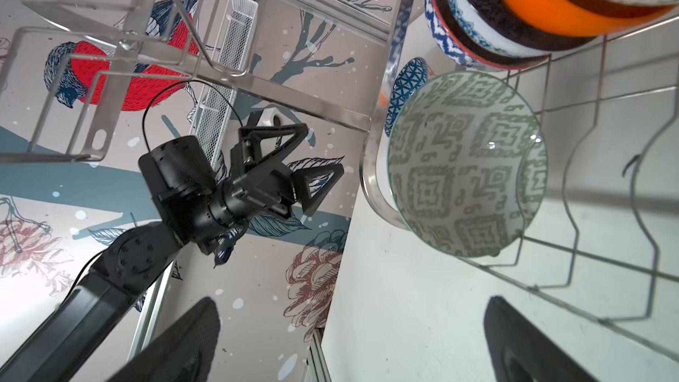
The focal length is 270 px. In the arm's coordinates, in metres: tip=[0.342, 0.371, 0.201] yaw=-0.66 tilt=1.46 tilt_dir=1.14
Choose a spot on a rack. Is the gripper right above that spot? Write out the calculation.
Rack: pixel (611, 321)
Going straight down, the gripper lands at: (655, 369)
Offset right in the picture: about -0.005 m
Offset up in the picture: about 0.025 m
Picture right, in the arm's axes = (cos(yaw), sin(yaw)) = (cos(-0.66), sin(-0.66)) = (0.790, -0.613)
Picture up, in the arm's axes = (-sin(yaw), cos(yaw)) = (0.613, 0.790)
Move = offset right * picture right + offset up * picture up = -0.005 * (0.790, -0.613) + 0.025 * (0.613, 0.790) = (0.011, 0.023) m
Target = tip + move = (0.342, 0.371) + (0.011, 0.023) = (0.353, 0.394) m
Length of the move = sqrt(0.011^2 + 0.023^2) = 0.025 m
Lined up (within 0.02 m)? 0.025 >= 0.02, so no
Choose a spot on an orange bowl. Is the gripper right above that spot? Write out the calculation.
Orange bowl: pixel (536, 3)
Going straight down, the gripper lands at: (655, 369)
Offset right in the picture: about 0.099 m (measured in the arm's xy plane; from this camera angle, the point appears left of the landing spot)
Offset up in the picture: about 0.116 m
Picture right, in the arm's axes = (cos(yaw), sin(yaw)) = (cos(-0.66), sin(-0.66)) = (0.790, -0.613)
Picture up, in the arm's axes = (-sin(yaw), cos(yaw)) = (0.613, 0.790)
Move = offset right * picture right + offset up * picture up = 0.099 * (0.790, -0.613) + 0.116 * (0.613, 0.790) = (0.149, 0.031) m
Target = tip + move = (0.342, 0.371) + (0.149, 0.031) = (0.491, 0.402) m
Length of the move = sqrt(0.149^2 + 0.031^2) = 0.152 m
Lined up (within 0.02 m)? 0.152 >= 0.02, so no
